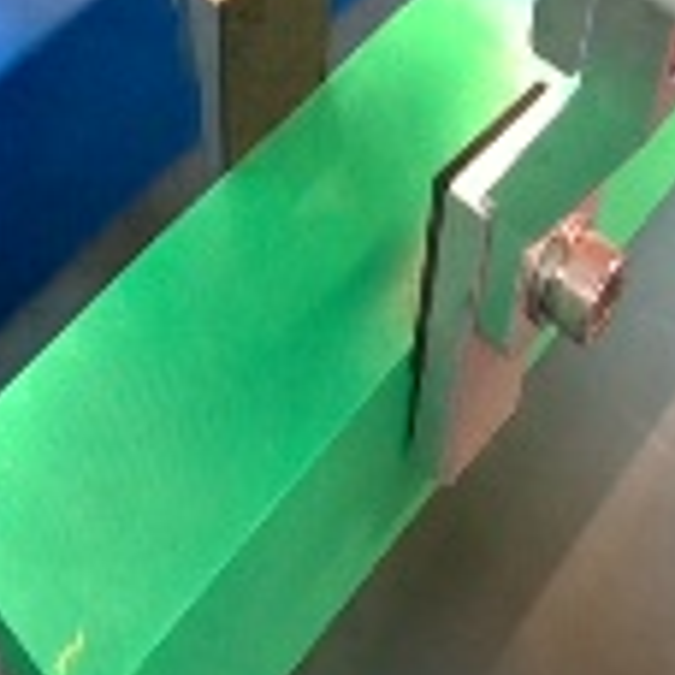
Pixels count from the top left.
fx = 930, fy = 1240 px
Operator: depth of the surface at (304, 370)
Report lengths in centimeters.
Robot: 13.8 centimeters
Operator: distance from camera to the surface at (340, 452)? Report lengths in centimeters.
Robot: 13.6 centimeters
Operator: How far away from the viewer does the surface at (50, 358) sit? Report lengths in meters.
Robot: 0.137 meters
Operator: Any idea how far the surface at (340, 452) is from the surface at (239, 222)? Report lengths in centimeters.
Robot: 3.5 centimeters
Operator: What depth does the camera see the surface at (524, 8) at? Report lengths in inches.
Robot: 7.2 inches
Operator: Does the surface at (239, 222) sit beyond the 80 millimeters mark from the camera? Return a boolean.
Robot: True
